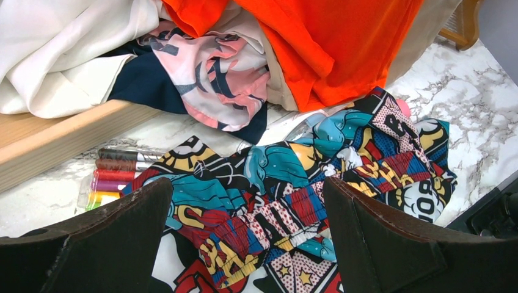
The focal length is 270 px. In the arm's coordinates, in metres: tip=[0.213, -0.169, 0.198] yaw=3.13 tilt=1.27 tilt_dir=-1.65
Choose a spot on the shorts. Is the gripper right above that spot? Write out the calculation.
Shorts: pixel (275, 183)
Going straight down, the gripper lands at: (226, 212)
Offset right in the picture ≈ 0.060 m
Offset up in the picture ≈ 0.042 m
Picture right, in the arm's axes = (cos(yaw), sin(yaw)) = (cos(3.13), sin(3.13)) = (-1.000, 0.012)
Picture up, in the arm's axes = (-sin(yaw), cos(yaw)) = (-0.012, -1.000)
Move = offset right × picture right + offset up × picture up = 0.060 × (-1.000, 0.012) + 0.042 × (-0.012, -1.000) = (-0.061, -0.041) m
New position = tip + move = (0.213, -0.169) + (-0.061, -0.041) = (0.152, -0.210) m
Distance to move = √((-0.061)² + (-0.041)²) = 0.073 m
Lined up (within 0.02 m)? 0.073 ≥ 0.02, so no
